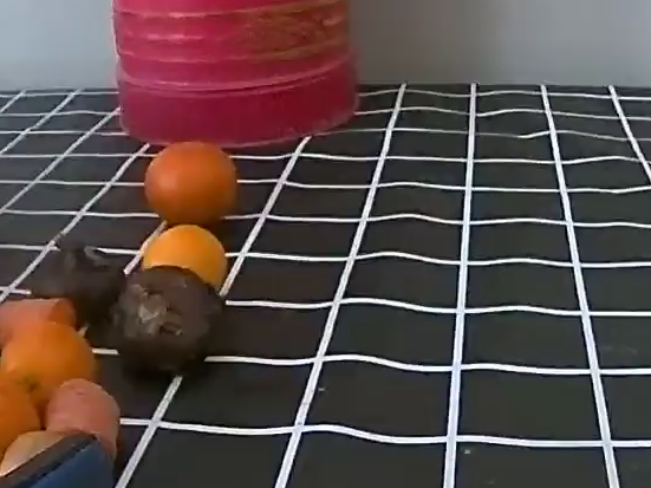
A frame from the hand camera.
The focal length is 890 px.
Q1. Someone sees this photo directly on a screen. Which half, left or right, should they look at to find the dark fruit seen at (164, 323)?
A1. left

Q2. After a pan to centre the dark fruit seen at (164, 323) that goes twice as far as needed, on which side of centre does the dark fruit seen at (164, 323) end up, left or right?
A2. right

